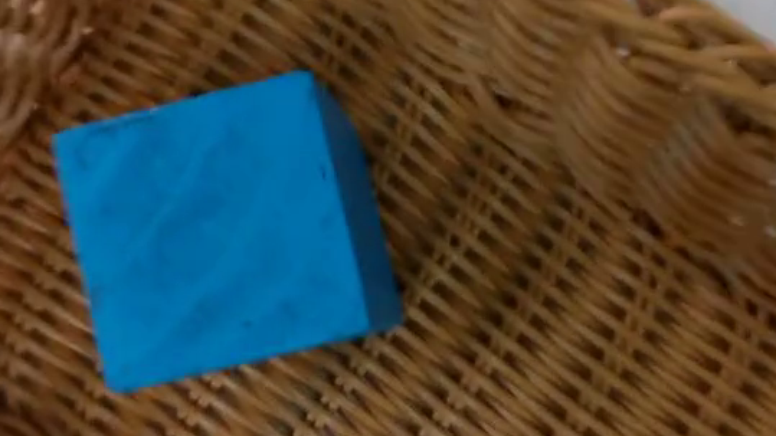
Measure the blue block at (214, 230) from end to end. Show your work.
True size ≈ 6.3 cm
Endpoints: (81, 263), (372, 193)
Apparent size = √((372 − 81)² + (263 − 193)²) = 299 px
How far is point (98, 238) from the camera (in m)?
0.159
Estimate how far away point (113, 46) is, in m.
0.217
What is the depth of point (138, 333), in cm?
15.8
